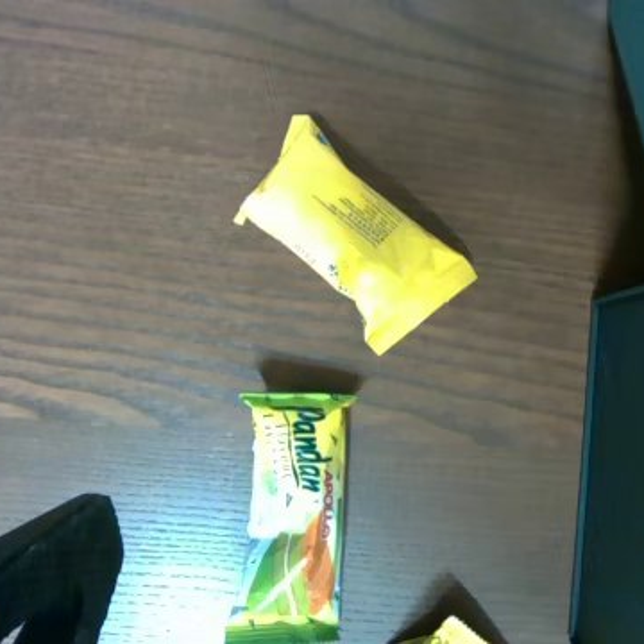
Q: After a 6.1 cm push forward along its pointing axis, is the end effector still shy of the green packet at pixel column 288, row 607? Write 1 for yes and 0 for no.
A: 1
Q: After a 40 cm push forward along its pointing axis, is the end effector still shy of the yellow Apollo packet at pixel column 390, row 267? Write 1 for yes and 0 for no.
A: 0
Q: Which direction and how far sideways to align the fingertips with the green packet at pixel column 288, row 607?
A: 0.043 m to the left, more or less.
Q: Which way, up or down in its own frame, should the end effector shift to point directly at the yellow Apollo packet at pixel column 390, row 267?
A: You'd move down.
